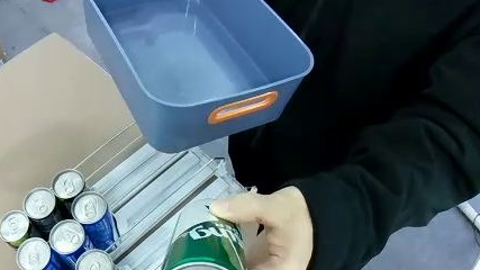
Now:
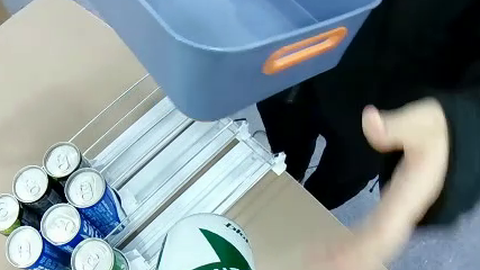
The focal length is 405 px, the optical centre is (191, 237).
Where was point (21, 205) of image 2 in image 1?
[31, 221]
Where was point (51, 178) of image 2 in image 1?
[58, 199]
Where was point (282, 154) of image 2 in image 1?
[254, 188]
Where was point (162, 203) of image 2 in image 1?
[150, 227]
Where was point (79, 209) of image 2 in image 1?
[83, 225]
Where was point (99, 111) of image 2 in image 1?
[96, 147]
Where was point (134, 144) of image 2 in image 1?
[126, 177]
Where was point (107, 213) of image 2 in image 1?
[105, 231]
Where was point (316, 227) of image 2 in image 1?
hidden
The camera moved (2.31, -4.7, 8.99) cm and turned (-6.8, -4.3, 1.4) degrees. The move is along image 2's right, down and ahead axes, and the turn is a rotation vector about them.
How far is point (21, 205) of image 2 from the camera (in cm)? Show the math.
Match in image 1: (31, 221)
Lens distortion: too large to triangulate
Depth ≈ 50.8 cm
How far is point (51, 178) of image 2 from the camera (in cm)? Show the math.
Match in image 1: (58, 199)
Lens distortion: too large to triangulate
Depth ≈ 51.4 cm
